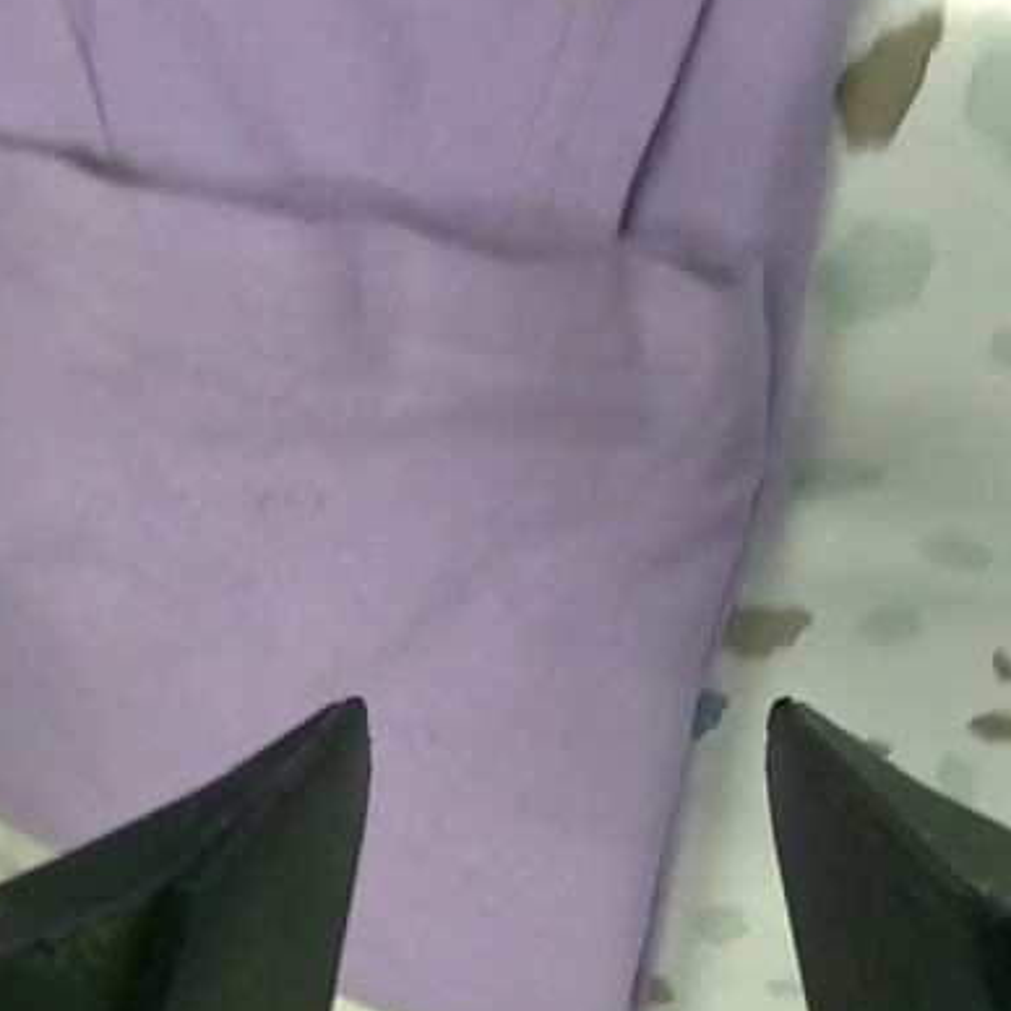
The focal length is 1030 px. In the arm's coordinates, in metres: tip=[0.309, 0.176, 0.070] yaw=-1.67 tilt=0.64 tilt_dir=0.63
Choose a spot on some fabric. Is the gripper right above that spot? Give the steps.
Fabric: at (321, 324)
Where the gripper would land: (708, 581)
Offset right in the picture ~ -0.087 m
Offset up in the picture ~ 0.043 m
Picture right, in the arm's axes = (cos(yaw), sin(yaw)) = (cos(-1.67), sin(-1.67)) = (-0.099, -0.995)
Picture up, in the arm's axes = (-sin(yaw), cos(yaw)) = (0.995, -0.099)
Move = offset right * picture right + offset up * picture up = -0.087 * (-0.099, -0.995) + 0.043 * (0.995, -0.099) = (0.051, 0.082) m
Goal = tip + move = (0.309, 0.176) + (0.051, 0.082) = (0.360, 0.258) m
Length of the move = sqrt(0.051**2 + 0.082**2) = 0.097 m
Lined up (within 0.02 m)? 0.097 >= 0.02, so no
